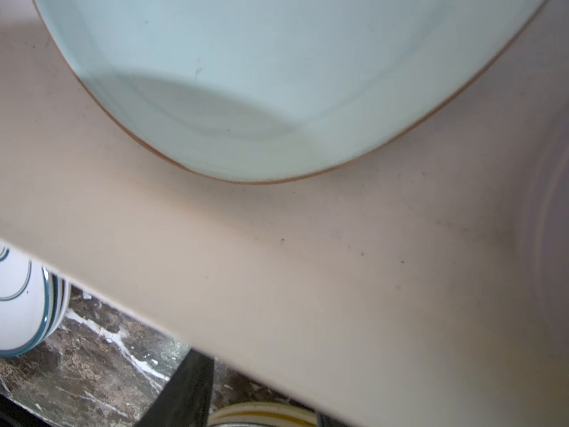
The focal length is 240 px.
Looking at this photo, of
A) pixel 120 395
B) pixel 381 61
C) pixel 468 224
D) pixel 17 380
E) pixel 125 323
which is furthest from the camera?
pixel 17 380

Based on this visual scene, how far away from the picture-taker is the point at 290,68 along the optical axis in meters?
0.09

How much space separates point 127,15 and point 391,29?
103 mm

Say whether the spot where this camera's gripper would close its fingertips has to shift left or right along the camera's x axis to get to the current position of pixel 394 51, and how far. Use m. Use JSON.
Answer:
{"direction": "right", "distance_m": 0.047}

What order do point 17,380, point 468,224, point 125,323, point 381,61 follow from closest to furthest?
point 381,61 < point 468,224 < point 125,323 < point 17,380

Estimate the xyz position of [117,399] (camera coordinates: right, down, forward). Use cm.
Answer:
(-14.8, 15.5, 19.9)

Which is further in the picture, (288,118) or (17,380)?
(17,380)

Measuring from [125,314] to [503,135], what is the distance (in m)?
0.23

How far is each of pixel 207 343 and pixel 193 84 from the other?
9.7 centimetres

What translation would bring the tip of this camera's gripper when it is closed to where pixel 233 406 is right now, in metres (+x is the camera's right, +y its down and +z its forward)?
(-0.023, 0.066, 0.057)

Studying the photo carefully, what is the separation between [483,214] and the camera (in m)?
0.11

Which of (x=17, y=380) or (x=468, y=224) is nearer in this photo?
(x=468, y=224)

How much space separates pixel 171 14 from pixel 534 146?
14.7 centimetres

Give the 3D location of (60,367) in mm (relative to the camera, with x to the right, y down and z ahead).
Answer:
(-208, 134, 203)

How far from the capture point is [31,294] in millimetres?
159

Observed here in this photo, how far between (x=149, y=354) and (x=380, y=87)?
0.713 ft

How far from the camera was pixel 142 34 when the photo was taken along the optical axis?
0.308 ft

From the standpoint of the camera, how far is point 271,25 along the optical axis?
0.09 m

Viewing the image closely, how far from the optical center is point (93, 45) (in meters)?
0.10

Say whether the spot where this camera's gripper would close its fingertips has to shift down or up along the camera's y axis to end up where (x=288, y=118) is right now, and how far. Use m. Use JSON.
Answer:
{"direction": "up", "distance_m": 0.084}

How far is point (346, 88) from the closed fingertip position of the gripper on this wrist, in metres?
0.10

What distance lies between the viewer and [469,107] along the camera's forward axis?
9.5cm

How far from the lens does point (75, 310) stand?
178 millimetres

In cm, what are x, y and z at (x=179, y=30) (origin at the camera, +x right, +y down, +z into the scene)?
(-4.3, -6.9, 9.2)

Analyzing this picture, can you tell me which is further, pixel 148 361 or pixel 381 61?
pixel 148 361

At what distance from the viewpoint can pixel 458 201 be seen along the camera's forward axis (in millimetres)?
107
